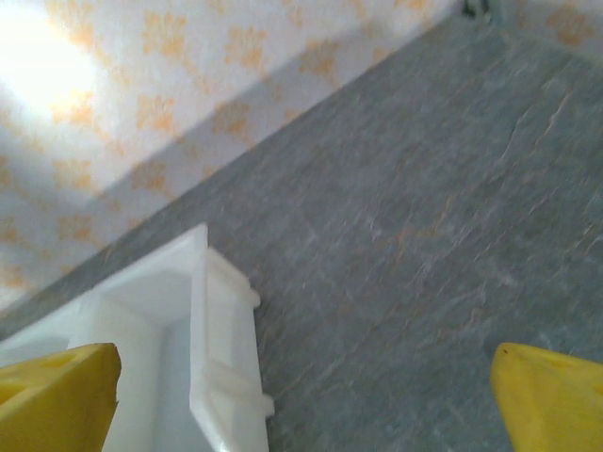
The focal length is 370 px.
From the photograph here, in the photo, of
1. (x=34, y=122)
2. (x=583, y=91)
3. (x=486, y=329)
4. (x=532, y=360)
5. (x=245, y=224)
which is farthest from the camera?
(x=34, y=122)

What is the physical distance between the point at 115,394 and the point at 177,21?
428 mm

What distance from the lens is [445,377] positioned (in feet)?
0.695

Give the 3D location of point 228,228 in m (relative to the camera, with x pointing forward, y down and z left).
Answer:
(0.409, 0.006, 0.085)

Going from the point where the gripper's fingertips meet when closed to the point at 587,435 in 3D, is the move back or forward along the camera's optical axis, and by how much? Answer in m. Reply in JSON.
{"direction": "back", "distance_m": 0.029}

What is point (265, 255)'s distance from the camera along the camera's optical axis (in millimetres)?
351

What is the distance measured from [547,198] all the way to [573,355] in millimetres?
106

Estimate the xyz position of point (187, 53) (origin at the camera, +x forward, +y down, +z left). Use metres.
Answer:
(0.434, -0.201, 0.139)

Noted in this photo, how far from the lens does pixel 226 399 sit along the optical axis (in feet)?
0.689

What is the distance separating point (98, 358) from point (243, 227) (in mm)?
313

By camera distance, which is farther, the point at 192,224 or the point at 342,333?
the point at 192,224

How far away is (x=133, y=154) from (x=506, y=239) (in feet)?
1.491

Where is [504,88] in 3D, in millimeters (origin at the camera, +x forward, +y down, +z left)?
(329, -122, -179)

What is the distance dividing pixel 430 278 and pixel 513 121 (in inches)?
6.15

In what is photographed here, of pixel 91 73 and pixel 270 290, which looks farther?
pixel 91 73

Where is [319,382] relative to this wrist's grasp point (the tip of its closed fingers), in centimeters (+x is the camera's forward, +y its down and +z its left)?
(15.4, 7.3, -0.9)

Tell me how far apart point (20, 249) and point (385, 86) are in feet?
1.842

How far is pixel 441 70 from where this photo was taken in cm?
39.1

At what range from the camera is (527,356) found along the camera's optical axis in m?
0.081

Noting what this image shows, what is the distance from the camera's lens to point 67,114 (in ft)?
1.449

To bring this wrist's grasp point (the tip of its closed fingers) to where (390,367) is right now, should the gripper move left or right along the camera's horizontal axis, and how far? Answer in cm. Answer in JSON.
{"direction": "right", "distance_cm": 5.3}

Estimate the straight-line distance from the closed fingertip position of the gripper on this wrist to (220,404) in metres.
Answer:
0.137

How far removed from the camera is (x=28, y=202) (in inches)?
19.56

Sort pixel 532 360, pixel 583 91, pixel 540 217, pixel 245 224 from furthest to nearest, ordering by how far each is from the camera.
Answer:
pixel 245 224
pixel 583 91
pixel 540 217
pixel 532 360

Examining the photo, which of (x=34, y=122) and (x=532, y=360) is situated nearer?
(x=532, y=360)

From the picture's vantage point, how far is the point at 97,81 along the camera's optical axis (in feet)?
1.404

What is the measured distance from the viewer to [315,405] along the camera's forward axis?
0.787ft
